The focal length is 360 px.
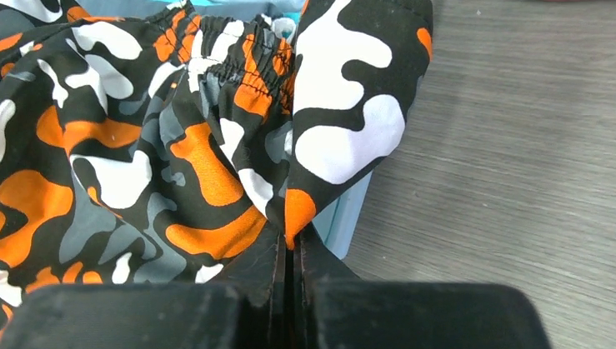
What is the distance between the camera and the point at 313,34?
0.127 meters

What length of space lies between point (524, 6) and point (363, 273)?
0.702ft

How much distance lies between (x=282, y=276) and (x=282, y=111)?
0.240 ft

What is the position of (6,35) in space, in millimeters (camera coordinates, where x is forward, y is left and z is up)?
(192, 164, 76)

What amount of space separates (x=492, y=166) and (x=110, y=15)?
343mm

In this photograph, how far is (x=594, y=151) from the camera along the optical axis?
0.722 ft

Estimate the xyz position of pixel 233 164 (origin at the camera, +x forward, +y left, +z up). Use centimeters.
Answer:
(13.4, 2.8, 0.4)

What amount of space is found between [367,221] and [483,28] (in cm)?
15.7

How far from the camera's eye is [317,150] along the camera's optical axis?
113mm

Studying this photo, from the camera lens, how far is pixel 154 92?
0.636 ft

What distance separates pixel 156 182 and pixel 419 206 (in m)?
0.181

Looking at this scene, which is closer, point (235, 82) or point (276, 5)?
point (235, 82)

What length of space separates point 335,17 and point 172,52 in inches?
4.54

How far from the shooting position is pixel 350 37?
0.123 m

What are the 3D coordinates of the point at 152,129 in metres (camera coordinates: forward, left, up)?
(0.161, 0.070, 0.020)

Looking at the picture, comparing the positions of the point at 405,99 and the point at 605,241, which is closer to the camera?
the point at 405,99

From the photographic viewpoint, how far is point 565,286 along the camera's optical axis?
220 mm

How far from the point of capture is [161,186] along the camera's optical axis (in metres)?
0.153

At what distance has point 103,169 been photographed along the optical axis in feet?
0.525

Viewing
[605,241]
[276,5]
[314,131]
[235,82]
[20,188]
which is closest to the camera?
[314,131]

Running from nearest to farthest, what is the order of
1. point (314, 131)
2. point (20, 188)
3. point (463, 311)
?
point (463, 311)
point (314, 131)
point (20, 188)

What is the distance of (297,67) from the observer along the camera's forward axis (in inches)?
5.08

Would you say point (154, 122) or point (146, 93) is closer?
point (154, 122)
